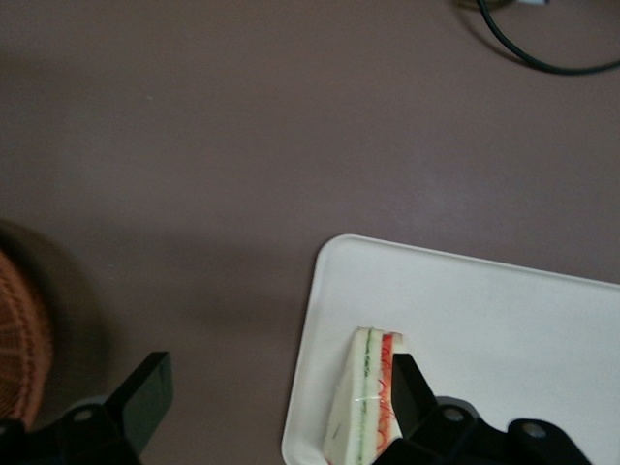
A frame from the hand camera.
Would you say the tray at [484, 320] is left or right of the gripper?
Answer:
right
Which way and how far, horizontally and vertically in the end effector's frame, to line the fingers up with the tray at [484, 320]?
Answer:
right by 19.5 centimeters, down by 7.3 centimeters
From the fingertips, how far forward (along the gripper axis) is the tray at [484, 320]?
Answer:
roughly 22.2 centimeters
